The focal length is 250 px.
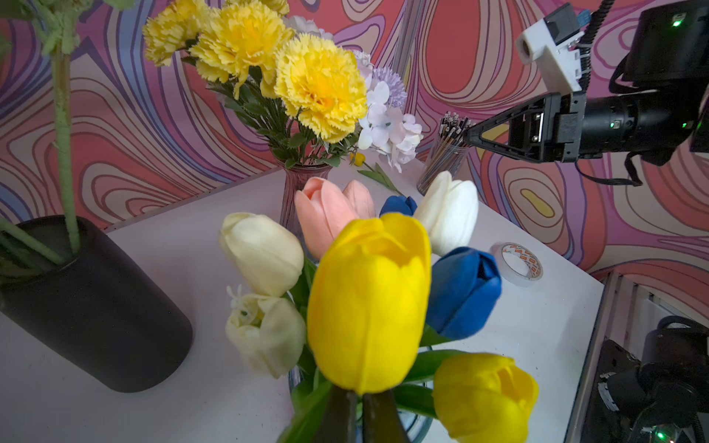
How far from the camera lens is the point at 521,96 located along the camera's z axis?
0.578 metres

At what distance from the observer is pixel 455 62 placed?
65.8 cm

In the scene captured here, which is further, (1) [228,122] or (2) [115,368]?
(1) [228,122]

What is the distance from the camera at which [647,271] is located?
1.780 ft

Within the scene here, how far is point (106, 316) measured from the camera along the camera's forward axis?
0.223 metres

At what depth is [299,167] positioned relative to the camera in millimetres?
308

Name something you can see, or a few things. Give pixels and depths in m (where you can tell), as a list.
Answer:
- black vase (96, 306): 0.213 m
- largest yellow tulip (368, 303)

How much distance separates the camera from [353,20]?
1.967 feet

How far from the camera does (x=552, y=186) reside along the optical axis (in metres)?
0.604

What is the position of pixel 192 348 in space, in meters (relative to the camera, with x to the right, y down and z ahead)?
(-0.228, 0.171, 0.345)

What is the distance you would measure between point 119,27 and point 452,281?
0.535 m

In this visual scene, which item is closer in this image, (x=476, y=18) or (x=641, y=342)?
(x=641, y=342)

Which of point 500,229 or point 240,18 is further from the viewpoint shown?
point 500,229

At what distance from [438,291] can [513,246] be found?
550 mm

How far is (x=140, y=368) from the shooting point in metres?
0.279

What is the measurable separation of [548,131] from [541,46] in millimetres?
83

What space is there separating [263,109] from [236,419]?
0.341 metres

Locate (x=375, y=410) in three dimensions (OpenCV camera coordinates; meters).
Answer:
(0.005, 0.046, 0.063)
